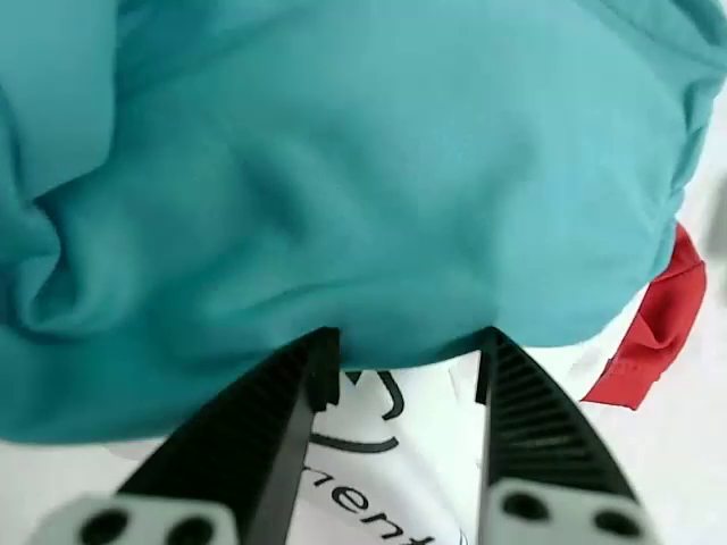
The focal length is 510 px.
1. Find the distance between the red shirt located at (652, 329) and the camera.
20.4 centimetres
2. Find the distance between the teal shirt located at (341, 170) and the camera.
14.2 centimetres
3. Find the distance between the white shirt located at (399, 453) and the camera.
16.0 centimetres
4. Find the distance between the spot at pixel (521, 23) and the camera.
14.9 centimetres
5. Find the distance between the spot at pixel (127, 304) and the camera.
14.7 centimetres
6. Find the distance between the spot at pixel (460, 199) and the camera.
14.0 centimetres
